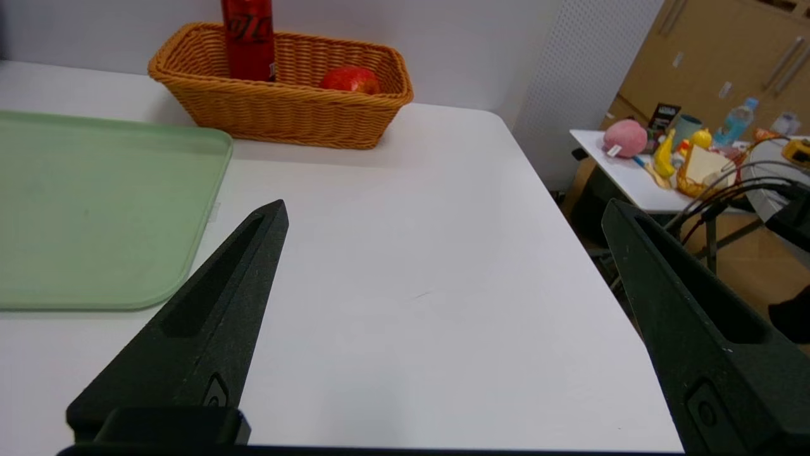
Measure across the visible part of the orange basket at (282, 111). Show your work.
Real span ≈ 27.3 cm
Edges: (148, 70), (406, 103)
Apparent span = √((406 − 148)² + (103 − 70)²) = 260 px
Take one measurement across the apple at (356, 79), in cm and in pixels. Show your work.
Real span ≈ 6.7 cm
Edges: (325, 75), (378, 82)
Apparent span = √((378 − 325)² + (82 − 75)²) = 53 px
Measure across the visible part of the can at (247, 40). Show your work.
Real span ≈ 5.5 cm
Edges: (226, 42), (273, 39)
Apparent span = √((273 − 226)² + (42 − 39)²) = 47 px
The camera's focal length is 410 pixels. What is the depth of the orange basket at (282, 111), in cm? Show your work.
Depth = focal length × real span ÷ apparent span = 410 × 27.3 ÷ 260 = 43.0 cm
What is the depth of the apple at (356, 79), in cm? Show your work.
Depth = focal length × real span ÷ apparent span = 410 × 6.7 ÷ 53 = 51.8 cm
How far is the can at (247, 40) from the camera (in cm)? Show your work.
Depth = focal length × real span ÷ apparent span = 410 × 5.5 ÷ 47 = 48.0 cm
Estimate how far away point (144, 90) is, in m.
0.551
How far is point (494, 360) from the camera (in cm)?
33.6
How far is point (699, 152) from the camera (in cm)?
104.5
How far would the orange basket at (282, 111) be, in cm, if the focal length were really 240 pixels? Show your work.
Depth = focal length × real span ÷ apparent span = 240 × 27.3 ÷ 260 = 25.2 cm
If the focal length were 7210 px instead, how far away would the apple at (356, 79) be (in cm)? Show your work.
Depth = focal length × real span ÷ apparent span = 7210 × 6.7 ÷ 53 = 911.5 cm
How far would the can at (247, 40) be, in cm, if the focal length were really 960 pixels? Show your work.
Depth = focal length × real span ÷ apparent span = 960 × 5.5 ÷ 47 = 112.3 cm
